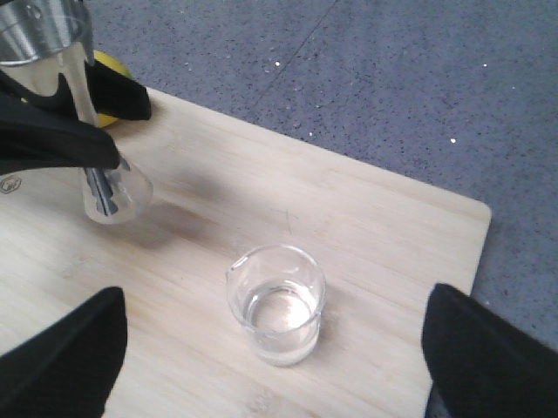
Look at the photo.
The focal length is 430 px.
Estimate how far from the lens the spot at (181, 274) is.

0.280 metres

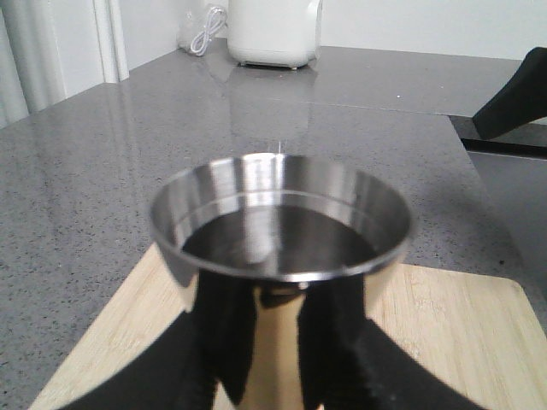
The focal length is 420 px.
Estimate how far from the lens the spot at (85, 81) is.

0.745 metres

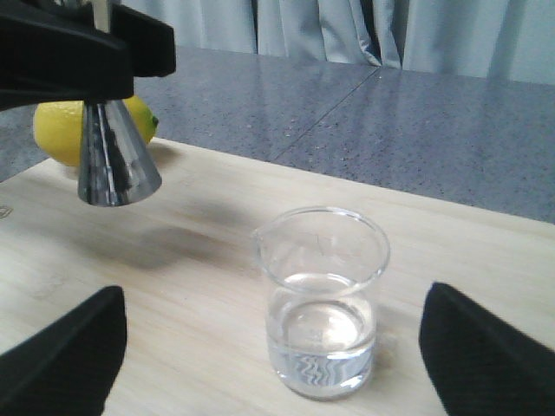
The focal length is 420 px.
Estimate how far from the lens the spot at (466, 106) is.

0.457 metres

